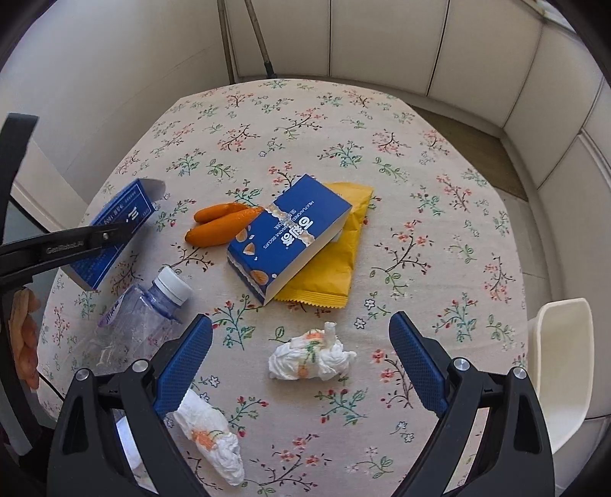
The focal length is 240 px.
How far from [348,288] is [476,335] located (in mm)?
136

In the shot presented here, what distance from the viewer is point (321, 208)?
18.2 cm

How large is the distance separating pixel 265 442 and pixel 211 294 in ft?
0.441

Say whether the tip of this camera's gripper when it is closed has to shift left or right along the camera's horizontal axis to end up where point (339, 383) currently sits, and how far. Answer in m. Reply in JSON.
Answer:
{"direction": "right", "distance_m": 0.028}

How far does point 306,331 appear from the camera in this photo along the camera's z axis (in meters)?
0.178

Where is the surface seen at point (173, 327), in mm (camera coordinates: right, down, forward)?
(-108, 64, 172)

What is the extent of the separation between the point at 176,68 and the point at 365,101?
0.575 m

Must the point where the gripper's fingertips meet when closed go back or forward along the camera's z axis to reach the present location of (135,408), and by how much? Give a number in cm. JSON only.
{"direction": "back", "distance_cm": 8.4}

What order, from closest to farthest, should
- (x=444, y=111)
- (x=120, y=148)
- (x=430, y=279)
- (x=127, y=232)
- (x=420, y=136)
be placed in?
(x=127, y=232), (x=430, y=279), (x=420, y=136), (x=120, y=148), (x=444, y=111)

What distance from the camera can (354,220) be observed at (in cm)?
19.5

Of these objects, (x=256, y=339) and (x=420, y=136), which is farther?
(x=420, y=136)

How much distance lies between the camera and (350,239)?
190 millimetres

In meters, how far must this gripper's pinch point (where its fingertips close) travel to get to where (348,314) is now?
0.066

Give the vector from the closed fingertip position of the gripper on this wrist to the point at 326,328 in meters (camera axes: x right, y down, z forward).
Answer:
(0.015, 0.013, 0.019)

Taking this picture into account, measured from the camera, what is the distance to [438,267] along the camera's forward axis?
196mm

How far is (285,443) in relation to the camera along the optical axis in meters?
0.136

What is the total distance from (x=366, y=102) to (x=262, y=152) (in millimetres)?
197

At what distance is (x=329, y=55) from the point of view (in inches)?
25.68

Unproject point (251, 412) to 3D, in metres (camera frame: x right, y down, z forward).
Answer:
(-0.038, 0.124, 0.150)

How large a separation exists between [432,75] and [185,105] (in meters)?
0.861

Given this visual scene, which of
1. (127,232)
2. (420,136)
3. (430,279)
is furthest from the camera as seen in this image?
(420,136)

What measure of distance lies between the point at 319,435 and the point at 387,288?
5.26 inches

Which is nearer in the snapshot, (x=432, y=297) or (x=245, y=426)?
(x=245, y=426)

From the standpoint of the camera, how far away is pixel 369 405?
14.8 centimetres

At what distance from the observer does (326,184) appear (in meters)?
0.231

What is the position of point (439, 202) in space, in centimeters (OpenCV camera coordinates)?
(15.8, -5.7, 23.0)

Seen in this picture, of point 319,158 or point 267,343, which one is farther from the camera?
point 319,158
